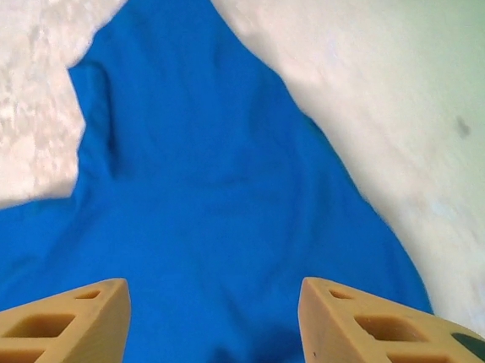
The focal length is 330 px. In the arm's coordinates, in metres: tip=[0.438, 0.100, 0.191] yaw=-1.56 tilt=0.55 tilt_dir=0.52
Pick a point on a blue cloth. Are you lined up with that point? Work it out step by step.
Blue cloth: at (213, 198)
Spot straight below the gripper: (279, 220)
Gap right in the picture ≈ -0.052 m
Gap up in the picture ≈ 0.015 m
Picture right, in the arm's axes = (cos(yaw), sin(yaw)) = (cos(-1.56), sin(-1.56)) = (0.011, -1.000)
Picture up, in the arm's axes = (-sin(yaw), cos(yaw)) = (1.000, 0.011)
Move = gap right × picture right + gap up × picture up = -0.052 × (0.011, -1.000) + 0.015 × (1.000, 0.011) = (0.014, 0.052) m
Goal = tip + move = (0.438, 0.100) + (0.014, 0.052) = (0.452, 0.152) m
Distance to move = √(0.014² + 0.052²) = 0.054 m
Lined up (within 0.02 m)? 0.054 ≥ 0.02, so no
